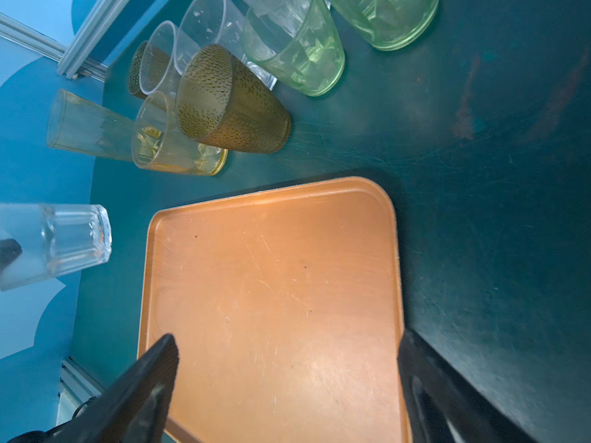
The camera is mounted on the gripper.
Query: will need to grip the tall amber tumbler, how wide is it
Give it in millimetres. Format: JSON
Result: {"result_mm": 70}
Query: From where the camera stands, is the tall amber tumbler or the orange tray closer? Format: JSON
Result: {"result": "tall amber tumbler"}
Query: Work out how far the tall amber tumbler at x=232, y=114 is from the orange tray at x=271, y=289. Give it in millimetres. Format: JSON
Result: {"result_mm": 162}
